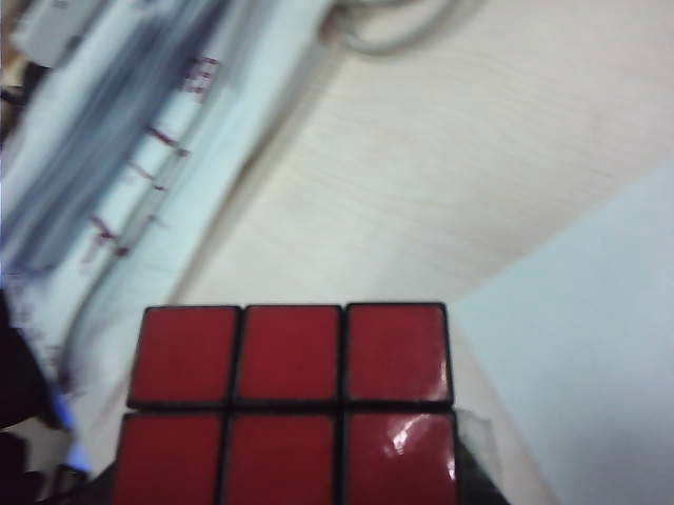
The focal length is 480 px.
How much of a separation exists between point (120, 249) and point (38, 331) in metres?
0.13

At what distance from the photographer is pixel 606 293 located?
17.3cm

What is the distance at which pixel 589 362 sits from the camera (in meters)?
0.17

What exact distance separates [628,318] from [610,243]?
0.03 meters

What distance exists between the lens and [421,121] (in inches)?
10.28

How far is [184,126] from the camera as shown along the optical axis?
0.37m

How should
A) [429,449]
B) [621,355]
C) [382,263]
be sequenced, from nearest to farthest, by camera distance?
1. [429,449]
2. [621,355]
3. [382,263]

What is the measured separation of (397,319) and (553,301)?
0.378 feet

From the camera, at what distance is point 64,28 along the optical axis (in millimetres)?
439

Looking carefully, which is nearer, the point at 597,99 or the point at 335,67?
the point at 597,99

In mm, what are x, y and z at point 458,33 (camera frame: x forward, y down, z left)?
(268, -121, -64)

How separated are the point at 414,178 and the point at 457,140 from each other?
28mm

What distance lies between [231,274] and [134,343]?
0.306ft

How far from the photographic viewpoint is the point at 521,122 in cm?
22.1

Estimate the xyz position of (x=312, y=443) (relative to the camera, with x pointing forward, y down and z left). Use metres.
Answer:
(0.082, 0.033, 0.005)

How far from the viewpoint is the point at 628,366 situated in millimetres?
160

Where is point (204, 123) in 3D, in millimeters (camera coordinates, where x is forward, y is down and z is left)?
(348, -92, 100)

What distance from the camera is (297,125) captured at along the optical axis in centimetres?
33.4

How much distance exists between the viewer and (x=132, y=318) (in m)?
0.35

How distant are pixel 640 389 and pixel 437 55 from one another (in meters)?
0.20

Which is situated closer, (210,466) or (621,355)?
(210,466)

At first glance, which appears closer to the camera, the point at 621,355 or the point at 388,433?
the point at 388,433

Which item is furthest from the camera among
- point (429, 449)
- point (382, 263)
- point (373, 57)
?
point (373, 57)
